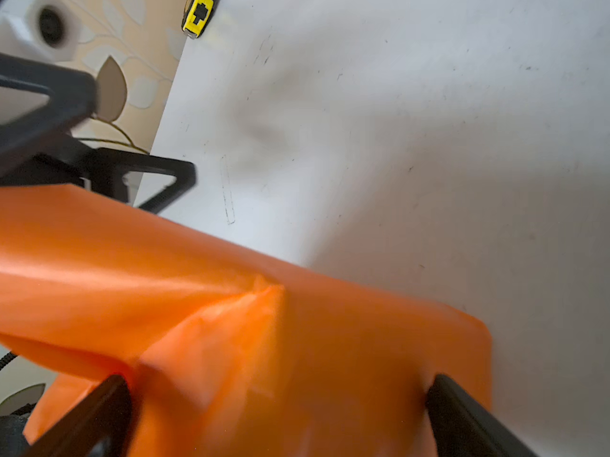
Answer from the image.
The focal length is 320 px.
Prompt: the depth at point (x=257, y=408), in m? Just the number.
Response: 0.075

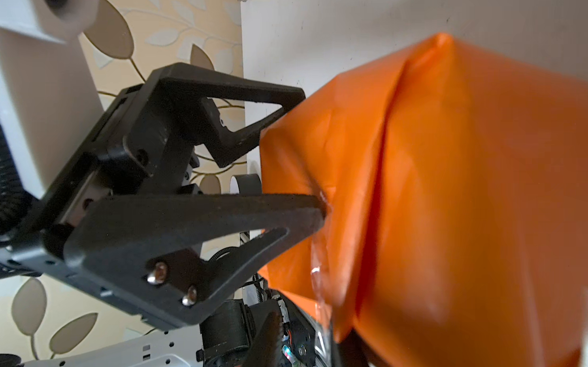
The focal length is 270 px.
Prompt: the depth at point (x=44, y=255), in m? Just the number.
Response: 0.093

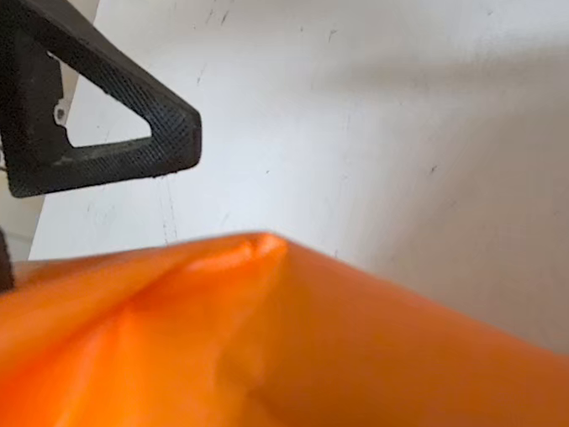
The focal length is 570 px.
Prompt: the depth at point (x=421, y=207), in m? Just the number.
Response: 0.214

